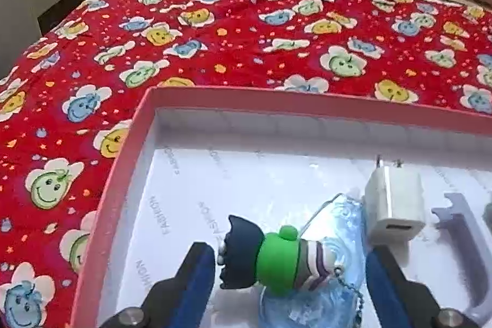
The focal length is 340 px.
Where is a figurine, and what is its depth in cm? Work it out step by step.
Location: (282, 261)
Edge pixels: (219, 250), (335, 271)
Apparent size = √((335 − 219)² + (271 − 250)²) = 118 px
True size ≈ 4.3 cm
Depth = focal length × true size ÷ apparent size = 340 × 4.3 ÷ 118 = 12.4 cm
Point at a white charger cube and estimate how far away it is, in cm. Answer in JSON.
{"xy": [392, 194], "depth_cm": 15.1}
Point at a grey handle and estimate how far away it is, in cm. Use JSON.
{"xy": [457, 219], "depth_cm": 16.5}
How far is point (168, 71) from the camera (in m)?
0.24
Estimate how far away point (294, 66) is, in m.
0.25
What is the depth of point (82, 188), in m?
0.16
